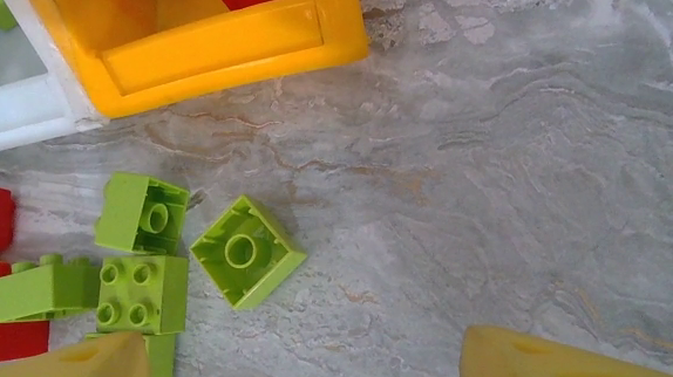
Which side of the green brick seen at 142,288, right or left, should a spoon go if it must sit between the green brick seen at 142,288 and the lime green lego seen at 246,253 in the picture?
right

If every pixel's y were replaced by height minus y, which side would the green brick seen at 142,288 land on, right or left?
left

